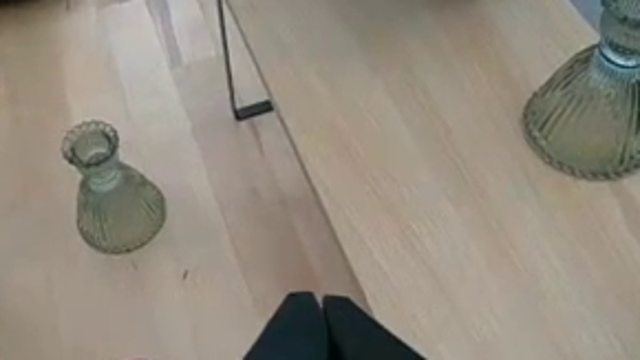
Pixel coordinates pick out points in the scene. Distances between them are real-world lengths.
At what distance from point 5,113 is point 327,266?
317 mm

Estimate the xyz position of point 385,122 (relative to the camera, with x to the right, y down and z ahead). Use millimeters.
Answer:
(35, -32, 406)

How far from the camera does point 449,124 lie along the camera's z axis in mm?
405

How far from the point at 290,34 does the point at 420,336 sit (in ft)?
0.688

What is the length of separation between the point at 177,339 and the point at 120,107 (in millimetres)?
225

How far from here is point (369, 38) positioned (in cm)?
44.4

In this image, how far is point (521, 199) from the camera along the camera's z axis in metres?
0.376

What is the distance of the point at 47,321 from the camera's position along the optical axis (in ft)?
1.617

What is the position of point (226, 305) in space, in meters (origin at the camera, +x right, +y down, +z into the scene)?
(-0.067, 0.089, 0.500)

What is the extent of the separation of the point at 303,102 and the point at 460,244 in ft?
0.403

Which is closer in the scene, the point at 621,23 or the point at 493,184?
the point at 621,23

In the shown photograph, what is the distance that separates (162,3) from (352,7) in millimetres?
289

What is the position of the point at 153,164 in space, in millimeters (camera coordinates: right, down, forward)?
(-136, -12, 572)

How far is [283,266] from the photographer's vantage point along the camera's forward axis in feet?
1.702

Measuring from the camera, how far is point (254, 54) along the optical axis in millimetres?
439

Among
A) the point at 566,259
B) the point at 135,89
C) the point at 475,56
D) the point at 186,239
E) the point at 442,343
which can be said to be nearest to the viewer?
the point at 442,343

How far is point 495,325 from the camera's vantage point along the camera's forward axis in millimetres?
336

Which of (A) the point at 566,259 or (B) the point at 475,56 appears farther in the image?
(B) the point at 475,56

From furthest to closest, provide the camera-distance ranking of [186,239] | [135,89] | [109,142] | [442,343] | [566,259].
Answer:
[135,89], [186,239], [109,142], [566,259], [442,343]

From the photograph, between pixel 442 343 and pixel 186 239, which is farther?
pixel 186 239

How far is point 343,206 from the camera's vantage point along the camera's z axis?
374mm

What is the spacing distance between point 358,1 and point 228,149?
0.580ft

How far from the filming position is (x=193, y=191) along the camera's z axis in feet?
1.828
